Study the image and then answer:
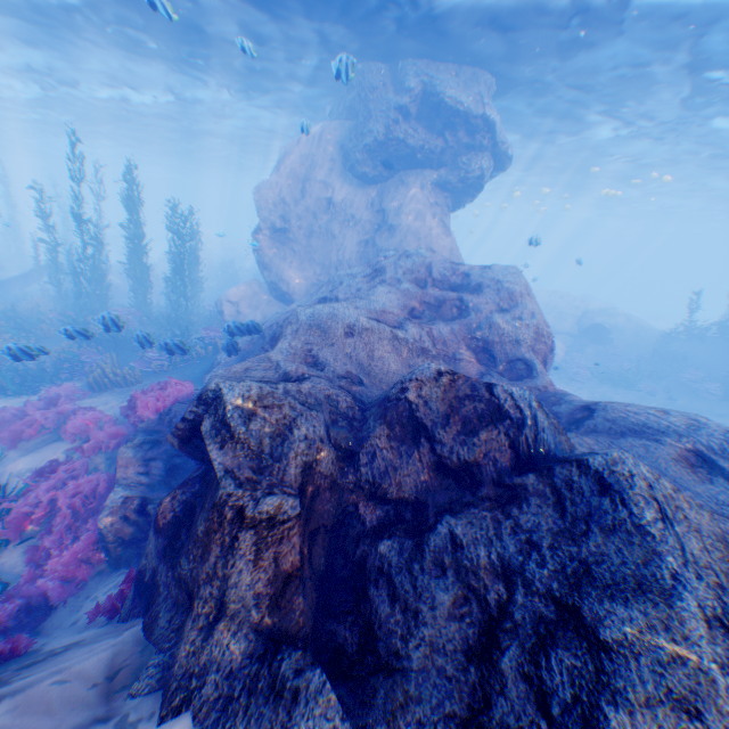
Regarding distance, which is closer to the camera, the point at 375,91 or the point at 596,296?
the point at 375,91

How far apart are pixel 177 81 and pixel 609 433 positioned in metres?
25.1

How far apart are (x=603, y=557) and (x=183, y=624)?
11.8 ft

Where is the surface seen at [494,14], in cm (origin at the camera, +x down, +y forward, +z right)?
(-1095, 1140, 408)

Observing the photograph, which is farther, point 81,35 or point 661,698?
point 81,35

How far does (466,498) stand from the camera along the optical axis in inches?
154

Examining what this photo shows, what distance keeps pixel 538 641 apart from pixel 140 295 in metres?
19.9

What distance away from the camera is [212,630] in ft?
9.86

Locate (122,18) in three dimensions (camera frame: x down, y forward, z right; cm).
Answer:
(-1303, 1374, -913)

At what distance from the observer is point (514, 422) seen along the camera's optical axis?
4023mm

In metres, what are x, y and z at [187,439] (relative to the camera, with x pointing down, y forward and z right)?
(0.93, 4.52, -2.20)

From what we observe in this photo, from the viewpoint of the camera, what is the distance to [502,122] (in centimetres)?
2058

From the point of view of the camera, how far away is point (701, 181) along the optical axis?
29344mm

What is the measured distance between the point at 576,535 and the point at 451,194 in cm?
1666

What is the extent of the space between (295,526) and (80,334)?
866cm

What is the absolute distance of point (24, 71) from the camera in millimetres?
19938

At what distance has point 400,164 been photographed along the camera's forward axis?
1577 cm

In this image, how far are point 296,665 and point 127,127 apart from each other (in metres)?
39.6

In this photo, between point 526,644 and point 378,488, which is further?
point 378,488

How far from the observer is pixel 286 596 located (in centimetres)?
320

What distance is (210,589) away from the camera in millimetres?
3213

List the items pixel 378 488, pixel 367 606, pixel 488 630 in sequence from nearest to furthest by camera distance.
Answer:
pixel 488 630
pixel 367 606
pixel 378 488

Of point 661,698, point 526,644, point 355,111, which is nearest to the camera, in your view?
point 661,698
